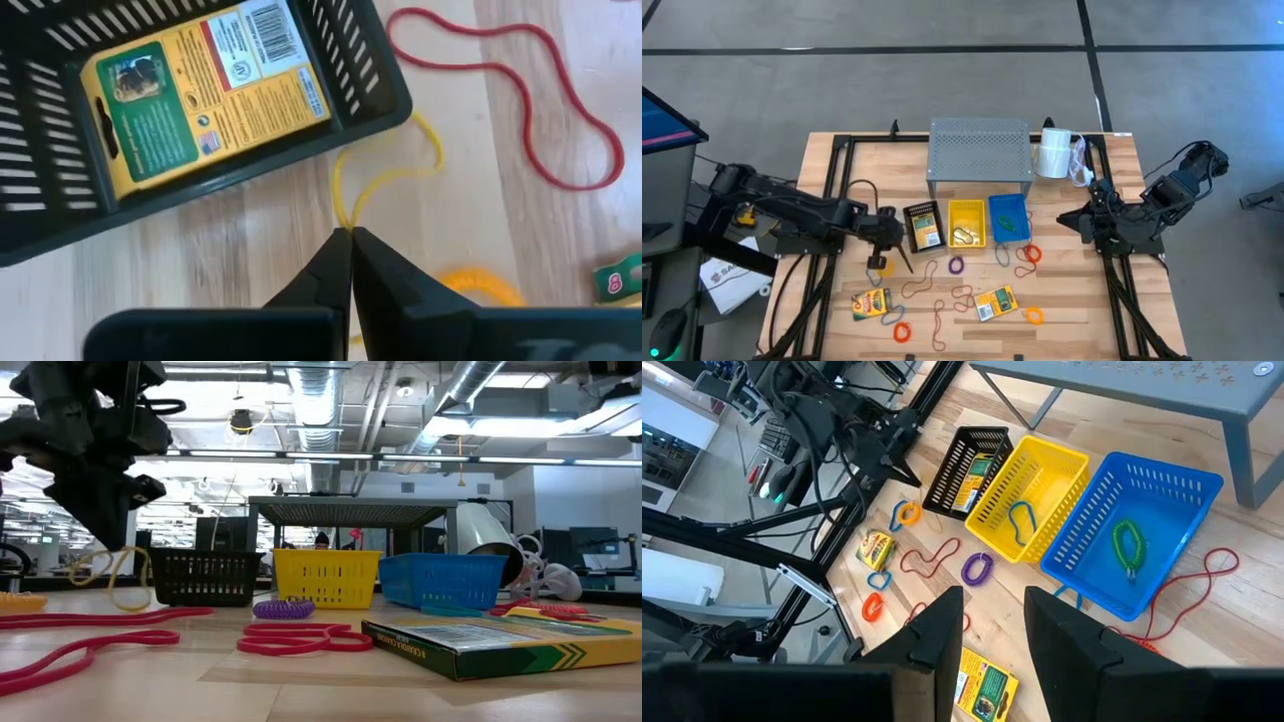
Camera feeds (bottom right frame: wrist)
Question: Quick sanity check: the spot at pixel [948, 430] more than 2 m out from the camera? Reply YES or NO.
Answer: NO

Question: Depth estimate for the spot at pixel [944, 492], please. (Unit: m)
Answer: 0.562 m

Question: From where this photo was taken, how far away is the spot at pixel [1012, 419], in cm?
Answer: 56.2 cm

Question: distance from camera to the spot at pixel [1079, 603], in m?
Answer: 0.377 m

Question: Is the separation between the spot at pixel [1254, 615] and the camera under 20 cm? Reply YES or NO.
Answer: NO

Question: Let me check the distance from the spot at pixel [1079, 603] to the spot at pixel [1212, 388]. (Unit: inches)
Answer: 9.4 in

